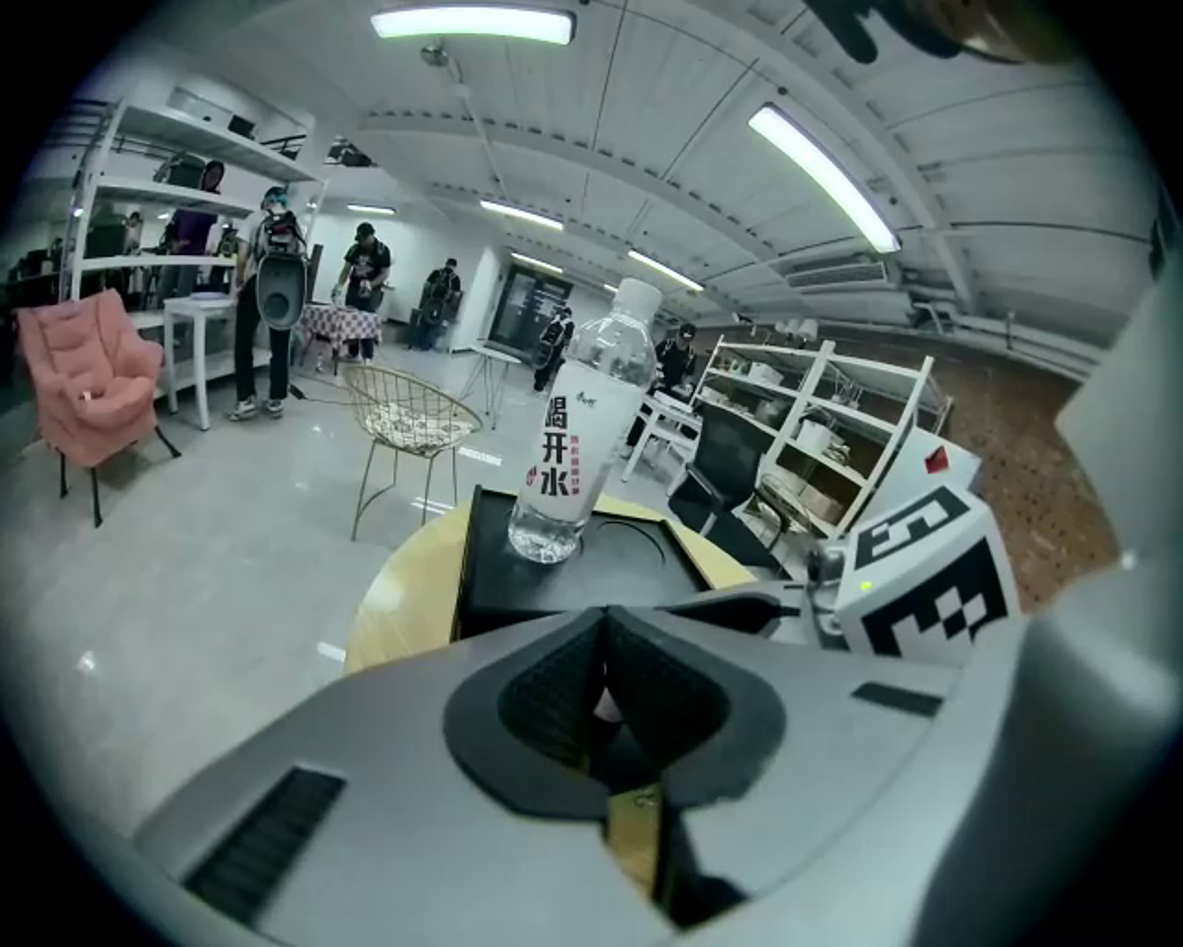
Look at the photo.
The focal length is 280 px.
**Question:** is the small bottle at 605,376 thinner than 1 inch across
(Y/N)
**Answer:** N

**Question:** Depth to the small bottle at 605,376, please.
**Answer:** ~6.6 inches

